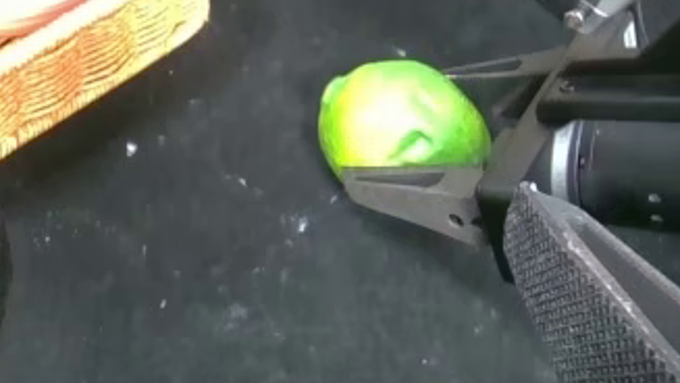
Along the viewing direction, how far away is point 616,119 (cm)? 26.0
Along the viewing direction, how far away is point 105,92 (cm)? 32.4
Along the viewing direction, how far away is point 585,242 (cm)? 11.1
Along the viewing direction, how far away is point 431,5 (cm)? 40.7
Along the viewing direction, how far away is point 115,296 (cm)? 28.8
